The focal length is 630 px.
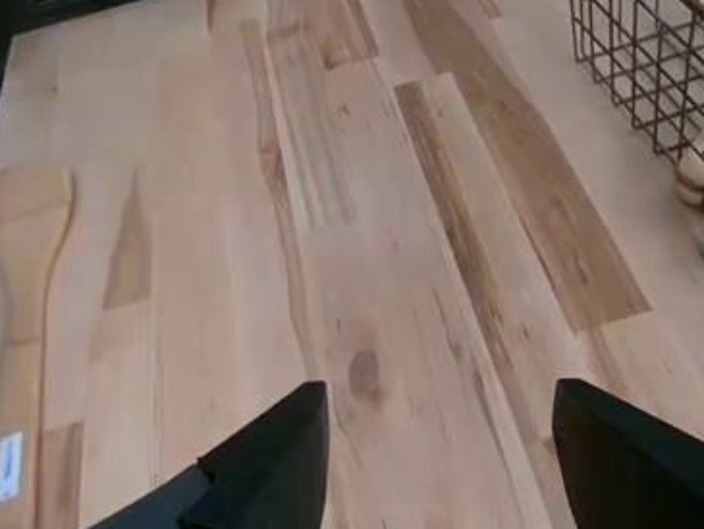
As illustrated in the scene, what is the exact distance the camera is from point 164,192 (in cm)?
43.9

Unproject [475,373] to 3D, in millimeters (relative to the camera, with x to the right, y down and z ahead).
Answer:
(63, 55, 312)

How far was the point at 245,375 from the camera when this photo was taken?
0.339 meters

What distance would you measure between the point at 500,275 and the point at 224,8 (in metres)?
0.375

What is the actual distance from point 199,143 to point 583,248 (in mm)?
278

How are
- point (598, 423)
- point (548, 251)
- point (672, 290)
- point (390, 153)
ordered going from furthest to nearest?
point (390, 153), point (548, 251), point (672, 290), point (598, 423)

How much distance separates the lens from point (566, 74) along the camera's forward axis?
1.425 feet

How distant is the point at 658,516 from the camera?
0.069 metres

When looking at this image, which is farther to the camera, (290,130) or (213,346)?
(290,130)

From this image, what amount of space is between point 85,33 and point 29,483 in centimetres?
42.0

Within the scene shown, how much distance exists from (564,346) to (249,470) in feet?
0.882

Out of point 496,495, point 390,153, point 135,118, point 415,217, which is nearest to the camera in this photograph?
point 496,495

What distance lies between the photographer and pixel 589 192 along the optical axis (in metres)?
0.367

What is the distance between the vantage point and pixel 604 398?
0.303 feet

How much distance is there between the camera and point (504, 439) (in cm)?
28.8

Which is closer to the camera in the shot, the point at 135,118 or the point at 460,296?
the point at 460,296

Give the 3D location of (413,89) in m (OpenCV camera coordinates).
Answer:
(0.045, -0.125, 0.454)

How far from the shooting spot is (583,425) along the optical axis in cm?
8.9

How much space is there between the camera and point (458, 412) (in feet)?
0.988

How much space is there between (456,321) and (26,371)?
248mm

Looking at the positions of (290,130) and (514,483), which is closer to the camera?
(514,483)

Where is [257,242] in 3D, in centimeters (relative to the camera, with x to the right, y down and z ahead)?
(-5.8, -1.3, 39.5)

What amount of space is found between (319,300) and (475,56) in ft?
0.755
